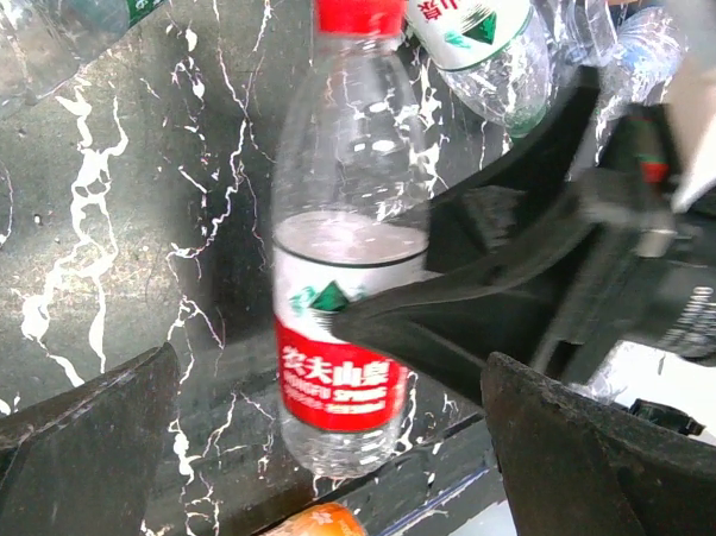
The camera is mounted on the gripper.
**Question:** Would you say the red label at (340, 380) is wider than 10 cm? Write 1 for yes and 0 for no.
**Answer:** 0

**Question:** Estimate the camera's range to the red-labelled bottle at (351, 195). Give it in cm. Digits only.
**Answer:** 19.4

